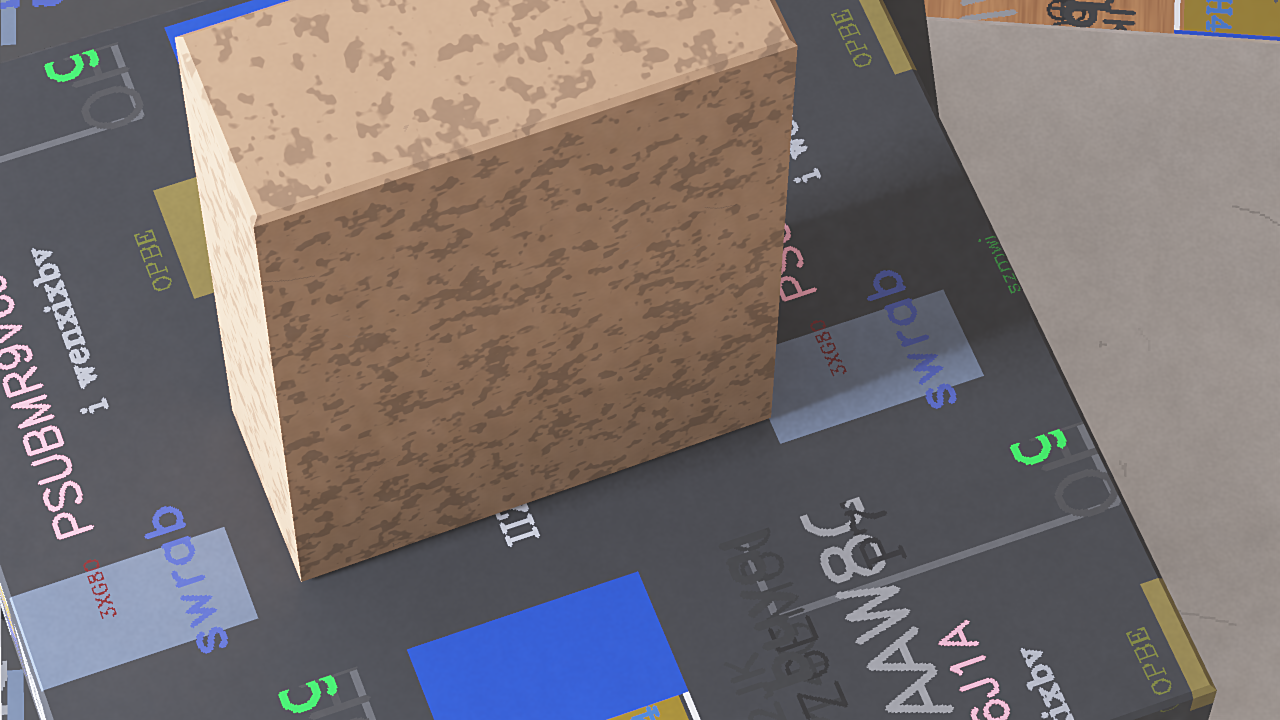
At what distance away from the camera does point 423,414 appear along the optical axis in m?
0.570

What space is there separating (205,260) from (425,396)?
0.068 meters

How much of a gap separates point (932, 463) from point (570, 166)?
0.322 ft

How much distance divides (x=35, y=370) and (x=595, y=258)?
100 mm

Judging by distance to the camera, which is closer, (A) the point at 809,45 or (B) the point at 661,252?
(B) the point at 661,252

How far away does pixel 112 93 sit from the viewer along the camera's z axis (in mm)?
636

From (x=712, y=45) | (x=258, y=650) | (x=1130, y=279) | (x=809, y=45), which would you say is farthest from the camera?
(x=1130, y=279)

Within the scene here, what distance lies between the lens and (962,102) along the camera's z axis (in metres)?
0.713

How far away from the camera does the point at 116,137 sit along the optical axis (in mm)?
632

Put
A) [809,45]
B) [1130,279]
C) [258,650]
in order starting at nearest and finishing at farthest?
[258,650] < [809,45] < [1130,279]

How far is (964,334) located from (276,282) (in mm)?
126

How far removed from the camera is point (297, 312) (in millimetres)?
536

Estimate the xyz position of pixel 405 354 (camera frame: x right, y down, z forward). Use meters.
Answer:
(-0.029, -0.001, 0.555)

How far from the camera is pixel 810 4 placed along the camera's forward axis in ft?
2.113

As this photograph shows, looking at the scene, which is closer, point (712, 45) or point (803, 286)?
point (712, 45)

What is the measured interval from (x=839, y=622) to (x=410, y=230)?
100 millimetres

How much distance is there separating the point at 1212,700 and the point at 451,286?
0.125 meters

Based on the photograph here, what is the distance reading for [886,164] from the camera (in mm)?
631

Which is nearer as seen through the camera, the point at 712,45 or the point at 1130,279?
the point at 712,45

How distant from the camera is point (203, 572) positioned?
59.9 cm

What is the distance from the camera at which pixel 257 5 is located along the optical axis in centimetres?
64.3

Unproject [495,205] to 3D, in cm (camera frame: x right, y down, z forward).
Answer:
(-1.7, -1.9, 53.2)

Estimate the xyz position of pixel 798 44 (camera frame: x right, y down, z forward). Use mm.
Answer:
(23, -46, 641)
